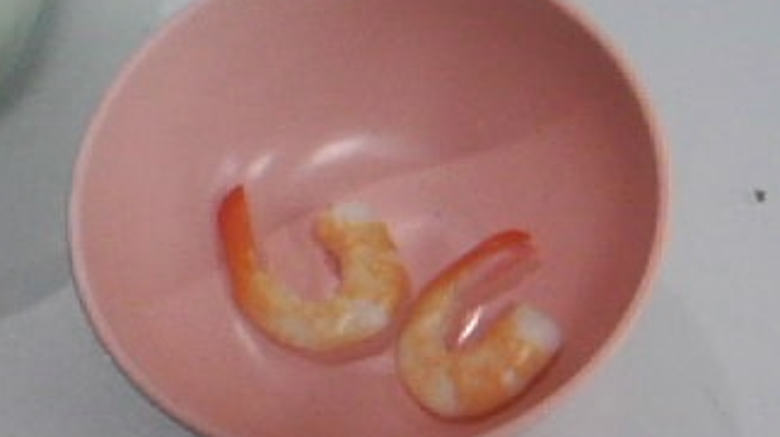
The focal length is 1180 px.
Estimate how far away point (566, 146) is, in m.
0.302
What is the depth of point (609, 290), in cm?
27.5
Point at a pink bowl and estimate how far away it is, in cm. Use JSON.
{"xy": [416, 83], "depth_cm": 32.0}
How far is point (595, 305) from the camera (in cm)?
27.9
